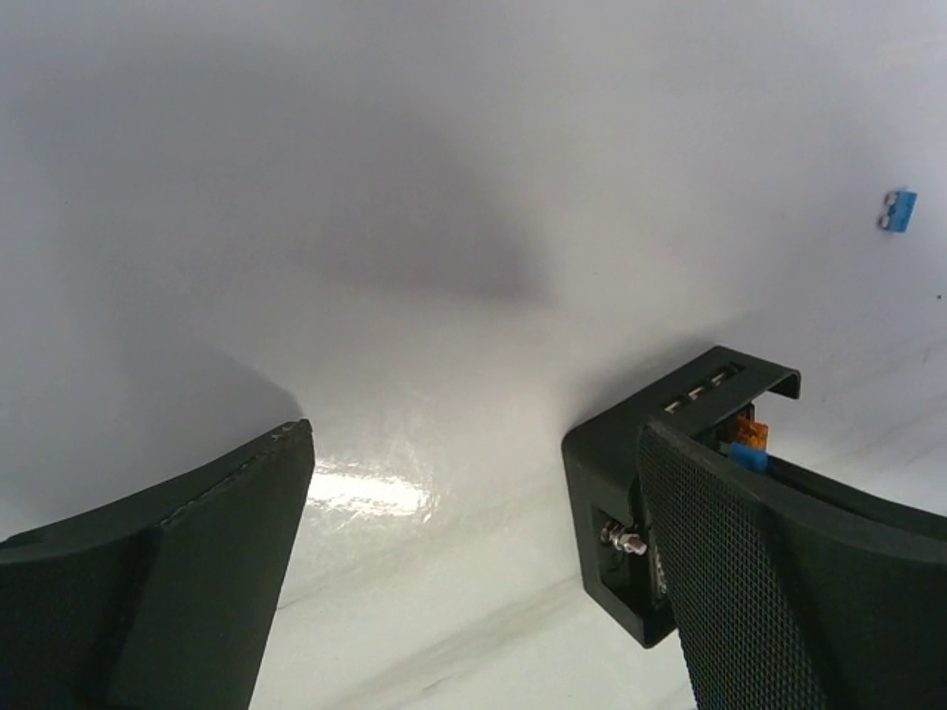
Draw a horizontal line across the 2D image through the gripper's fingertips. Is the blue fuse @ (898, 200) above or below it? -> above
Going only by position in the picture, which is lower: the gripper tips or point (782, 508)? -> point (782, 508)
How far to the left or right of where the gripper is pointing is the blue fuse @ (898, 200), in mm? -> 205 right
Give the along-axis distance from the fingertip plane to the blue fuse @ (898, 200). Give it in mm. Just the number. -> 145
